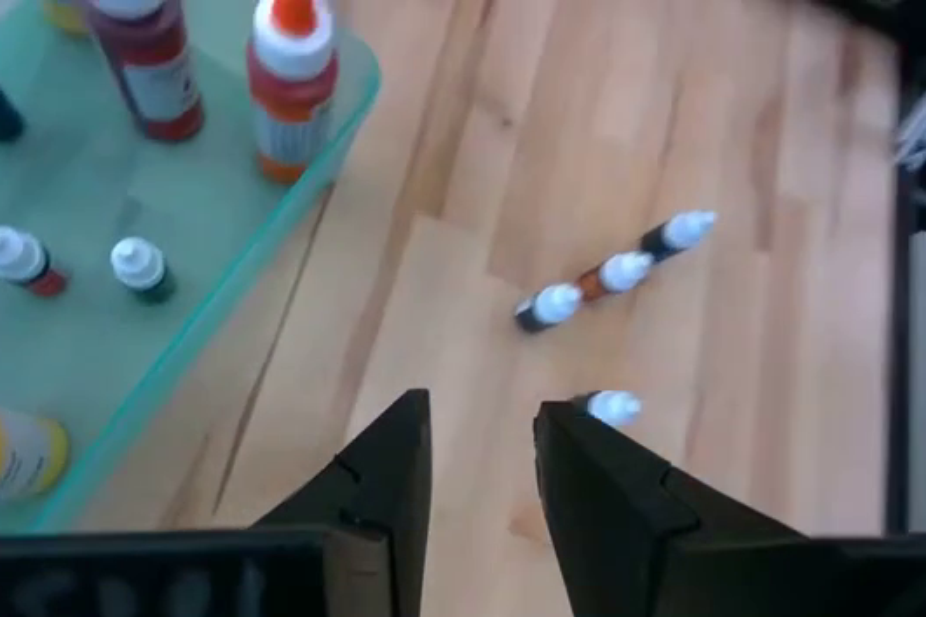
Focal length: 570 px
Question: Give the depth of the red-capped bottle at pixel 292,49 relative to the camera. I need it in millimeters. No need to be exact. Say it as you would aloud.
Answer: One hundred ninety-three millimetres

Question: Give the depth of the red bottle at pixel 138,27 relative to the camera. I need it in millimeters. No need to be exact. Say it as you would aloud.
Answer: One hundred ninety-nine millimetres

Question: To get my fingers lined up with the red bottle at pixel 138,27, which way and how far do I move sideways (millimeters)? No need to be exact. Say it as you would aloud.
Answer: One hundred eighteen millimetres to the left

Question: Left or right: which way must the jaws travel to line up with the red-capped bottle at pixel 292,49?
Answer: Left

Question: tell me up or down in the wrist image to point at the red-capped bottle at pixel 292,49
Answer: Up

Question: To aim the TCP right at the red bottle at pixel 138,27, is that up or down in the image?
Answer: Up

